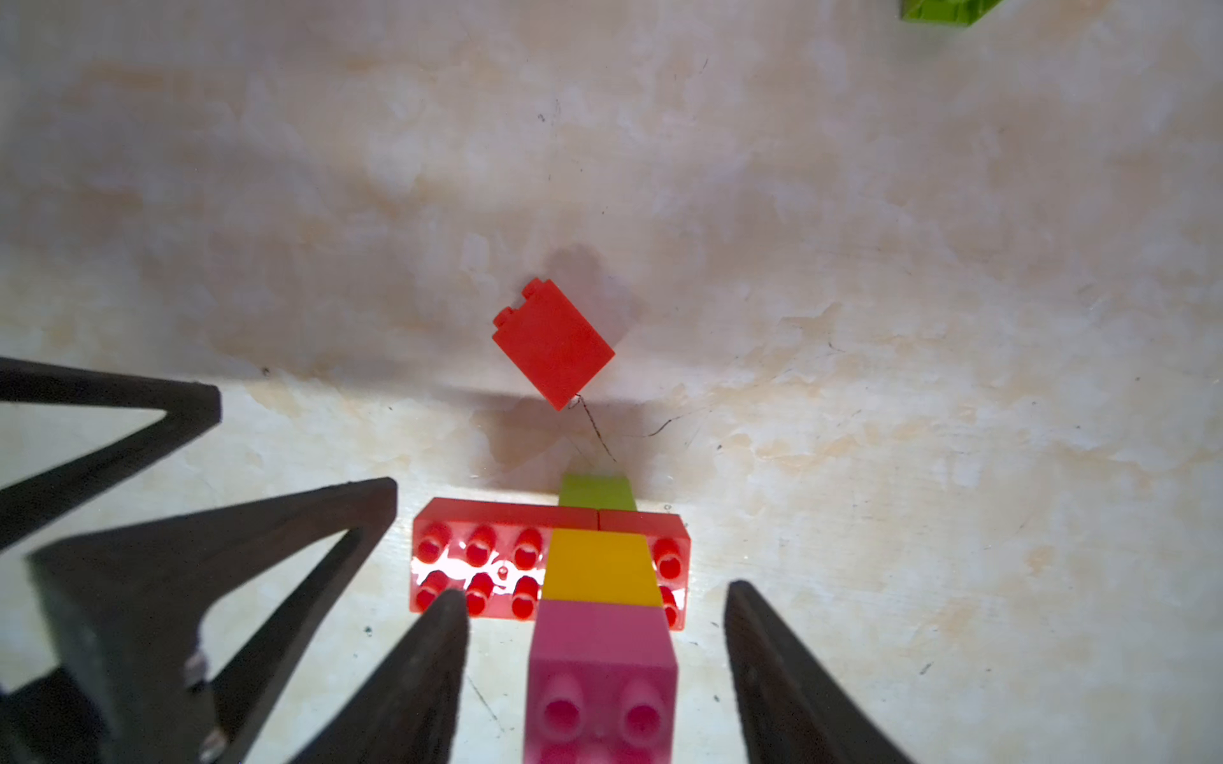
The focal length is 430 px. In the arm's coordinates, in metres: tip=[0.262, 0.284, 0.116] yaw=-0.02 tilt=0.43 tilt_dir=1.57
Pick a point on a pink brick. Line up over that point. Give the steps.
Pink brick: at (598, 656)
Where the gripper would land: (599, 551)
Error right in the image ≈ 0.000 m
Error up in the image ≈ -0.006 m
Image right, in the arm's axes = (cos(yaw), sin(yaw)) = (cos(-0.02), sin(-0.02)) = (1.000, -0.020)
Image up, in the arm's axes = (-sin(yaw), cos(yaw)) = (0.020, 1.000)
Move = error right × image right + error up × image up = 0.000 × (1.000, -0.020) + (-0.006) × (0.020, 1.000) = (0.000, -0.006) m
Target = tip + move = (0.262, 0.284) + (0.000, -0.006) = (0.262, 0.278) m
Distance to move = √(0.000² + (-0.006)²) = 0.006 m
Lined up before moving (within 0.02 m)? 0.006 < 0.02, so yes
